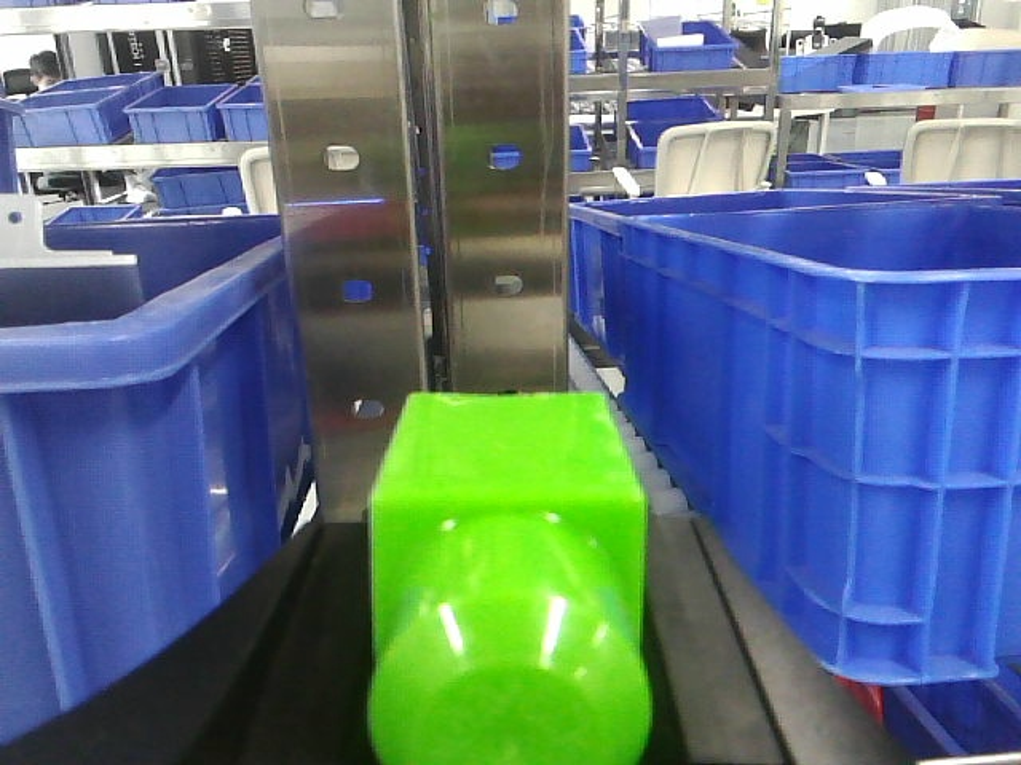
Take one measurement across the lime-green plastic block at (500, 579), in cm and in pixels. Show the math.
Real size ≈ 3.0 cm
Opposite edges: (372, 579), (645, 579)
Size in the image = 645 - 372 = 273 px
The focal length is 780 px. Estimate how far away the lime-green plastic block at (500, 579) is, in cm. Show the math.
Depth = focal length × real size / size in the image = 780 × 3.0 / 273 = 8.6 cm
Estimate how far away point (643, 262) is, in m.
0.513
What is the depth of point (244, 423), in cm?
28.7
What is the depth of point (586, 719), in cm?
7.3
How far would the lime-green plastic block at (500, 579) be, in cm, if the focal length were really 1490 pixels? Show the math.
Depth = focal length × real size / size in the image = 1490 × 3.0 / 273 = 16.4 cm
